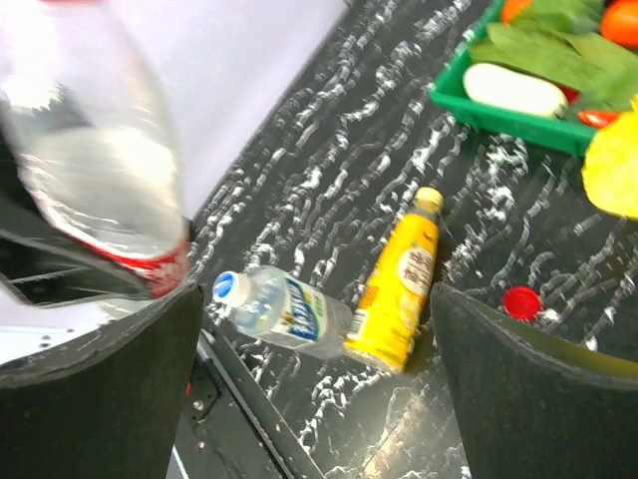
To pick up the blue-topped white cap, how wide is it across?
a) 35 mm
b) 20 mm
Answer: a)
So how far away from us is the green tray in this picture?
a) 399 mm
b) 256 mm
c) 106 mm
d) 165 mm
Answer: a)
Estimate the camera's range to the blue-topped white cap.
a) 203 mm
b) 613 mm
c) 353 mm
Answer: c)
